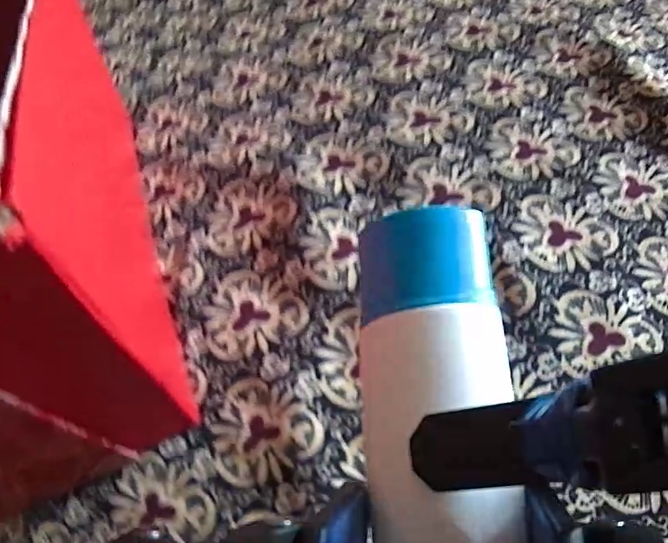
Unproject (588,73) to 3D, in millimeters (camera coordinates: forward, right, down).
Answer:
(293, 131, -111)

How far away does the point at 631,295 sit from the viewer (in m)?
0.22

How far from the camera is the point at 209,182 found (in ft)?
0.94

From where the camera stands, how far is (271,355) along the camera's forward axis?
22.9 centimetres

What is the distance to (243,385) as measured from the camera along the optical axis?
0.737 ft

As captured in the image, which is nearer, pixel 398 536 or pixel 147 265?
pixel 398 536

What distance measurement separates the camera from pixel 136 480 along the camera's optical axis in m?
0.21

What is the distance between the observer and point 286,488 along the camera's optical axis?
199mm

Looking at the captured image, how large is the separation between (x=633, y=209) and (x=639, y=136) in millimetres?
49

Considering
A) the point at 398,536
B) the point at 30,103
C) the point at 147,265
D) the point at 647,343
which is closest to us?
the point at 398,536

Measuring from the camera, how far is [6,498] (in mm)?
195

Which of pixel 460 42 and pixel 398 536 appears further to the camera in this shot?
pixel 460 42

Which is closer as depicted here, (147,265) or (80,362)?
(80,362)

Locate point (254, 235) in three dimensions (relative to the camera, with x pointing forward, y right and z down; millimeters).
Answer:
(263, -35, -16)

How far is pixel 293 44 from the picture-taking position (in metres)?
0.34

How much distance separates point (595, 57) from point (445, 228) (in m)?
0.23

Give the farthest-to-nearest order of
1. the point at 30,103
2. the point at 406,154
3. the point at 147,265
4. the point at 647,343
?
1. the point at 406,154
2. the point at 147,265
3. the point at 647,343
4. the point at 30,103

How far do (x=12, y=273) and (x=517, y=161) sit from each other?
0.21 m

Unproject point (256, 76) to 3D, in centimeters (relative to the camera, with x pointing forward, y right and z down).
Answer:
(32.6, -4.7, -10.9)

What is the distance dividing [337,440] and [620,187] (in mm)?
166

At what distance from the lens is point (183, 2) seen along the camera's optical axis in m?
0.39

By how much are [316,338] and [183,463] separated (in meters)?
0.07
